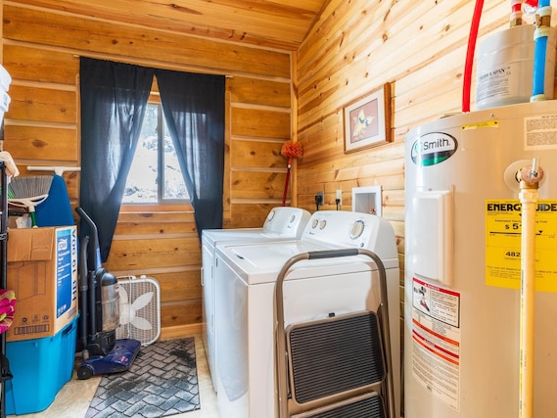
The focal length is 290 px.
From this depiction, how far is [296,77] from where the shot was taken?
9.46 feet

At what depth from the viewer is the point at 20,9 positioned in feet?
7.41

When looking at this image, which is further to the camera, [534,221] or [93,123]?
[93,123]

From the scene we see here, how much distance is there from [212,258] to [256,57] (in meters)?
2.05

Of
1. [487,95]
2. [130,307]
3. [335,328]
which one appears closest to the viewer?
[487,95]

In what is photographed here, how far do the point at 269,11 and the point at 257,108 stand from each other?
0.78 metres

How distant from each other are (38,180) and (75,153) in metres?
0.38

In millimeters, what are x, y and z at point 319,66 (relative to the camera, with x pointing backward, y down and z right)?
(-2439, -1184, 341)

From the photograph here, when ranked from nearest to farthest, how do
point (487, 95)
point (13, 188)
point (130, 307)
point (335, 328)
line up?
point (487, 95) < point (335, 328) < point (13, 188) < point (130, 307)

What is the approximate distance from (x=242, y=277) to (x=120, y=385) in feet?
5.04

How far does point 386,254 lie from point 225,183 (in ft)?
5.88

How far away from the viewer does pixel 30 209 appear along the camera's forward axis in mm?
1986

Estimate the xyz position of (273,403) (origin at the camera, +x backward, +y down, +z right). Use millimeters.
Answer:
(-1026, 677, -17)

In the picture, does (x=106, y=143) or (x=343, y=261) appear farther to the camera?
(x=106, y=143)

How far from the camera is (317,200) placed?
2.33 metres

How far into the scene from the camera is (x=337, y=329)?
1.09 m

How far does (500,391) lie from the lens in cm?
74

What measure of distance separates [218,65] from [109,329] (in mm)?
2392

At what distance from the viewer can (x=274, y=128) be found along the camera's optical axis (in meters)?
2.85

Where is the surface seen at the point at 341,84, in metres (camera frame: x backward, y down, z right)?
(-2.12, -0.90, 0.45)

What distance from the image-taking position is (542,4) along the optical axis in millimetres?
766

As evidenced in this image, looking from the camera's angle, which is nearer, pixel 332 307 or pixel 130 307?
pixel 332 307

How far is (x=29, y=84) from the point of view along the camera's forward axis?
2282 mm
